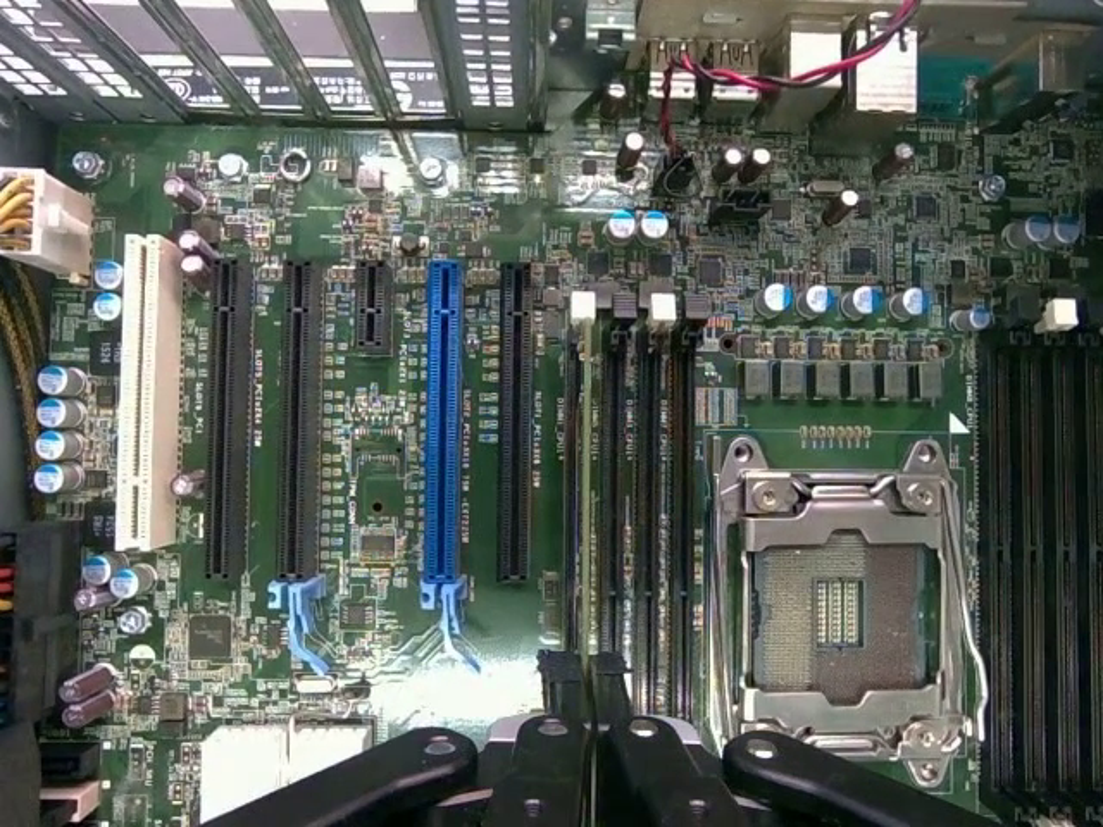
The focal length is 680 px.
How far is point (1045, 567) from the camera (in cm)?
20.1
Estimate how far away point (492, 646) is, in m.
0.196
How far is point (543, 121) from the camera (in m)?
0.200
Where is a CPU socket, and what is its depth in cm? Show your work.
Pixel: (852, 641)
Edges: (706, 608), (968, 615)
Size in pixels = √((968 - 706)² + (615 - 608)²) = 262 px
True size ≈ 7.8 cm
Depth = focal length × true size / size in pixels = 680 × 7.8 / 262 = 20.2 cm
